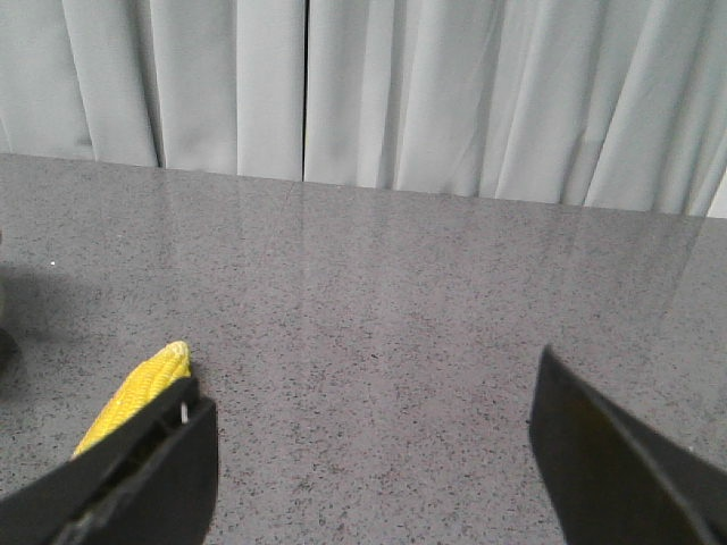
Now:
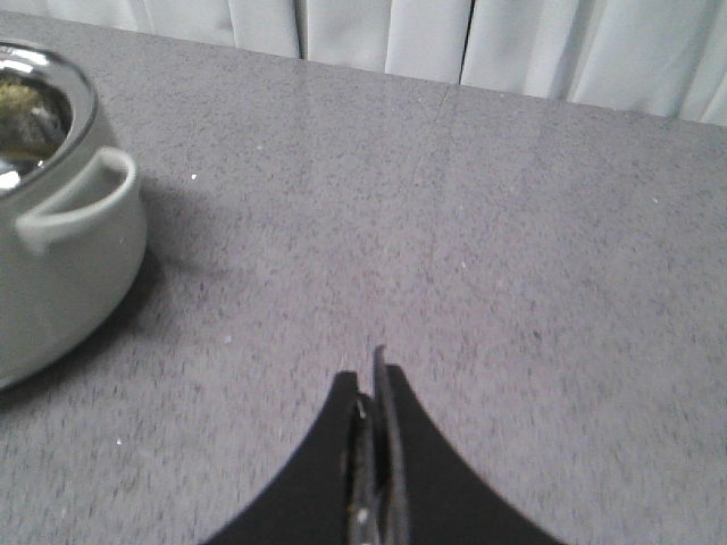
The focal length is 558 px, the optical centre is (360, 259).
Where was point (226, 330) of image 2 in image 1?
[87, 385]
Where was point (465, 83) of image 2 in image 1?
[307, 180]
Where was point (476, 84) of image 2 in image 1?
[317, 180]
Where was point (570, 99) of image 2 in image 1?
[394, 188]
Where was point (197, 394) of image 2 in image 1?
[57, 441]
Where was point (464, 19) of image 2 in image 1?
[299, 127]
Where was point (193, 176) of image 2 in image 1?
[52, 263]
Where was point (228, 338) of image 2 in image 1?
[89, 392]
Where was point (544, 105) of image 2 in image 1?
[373, 192]
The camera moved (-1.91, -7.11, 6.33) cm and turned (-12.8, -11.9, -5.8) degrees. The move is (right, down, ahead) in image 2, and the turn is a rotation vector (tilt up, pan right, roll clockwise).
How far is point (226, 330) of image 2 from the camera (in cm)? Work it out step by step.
In image 1: (87, 385)
Lens distortion: small
With the camera's turn undone = (87, 385) rotated by (12.8, 11.9, 5.8) degrees = (219, 234)
Shift in y = 234 − 330 = -96 px
Pixels from centre = 234 − 259 = -25 px
Depth = (focal length × move down − pixels from centre × move ahead) ÷ shift = (558 × (-7.11) − (-25) × 6.33) ÷ (-96) = (-3967.38 − (-158.25)) ÷ (-96) = -3809.13 ÷ (-96) = 39.7 cm
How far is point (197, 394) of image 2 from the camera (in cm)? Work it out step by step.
In image 1: (57, 441)
Lens distortion: small
With the camera's turn undone = (57, 441) rotated by (12.8, 11.9, 5.8) degrees = (194, 279)
Shift in y = 279 − 394 = -115 px
Pixels from centre = 279 − 259 = 20 px
Depth = (focal length × move down − pixels from centre × move ahead) ÷ shift = (558 × (-7.11) − 20 × 6.33) ÷ (-115) = (-3967.38 − 126.6) ÷ (-115) = -4093.98 ÷ (-115) = 35.6 cm
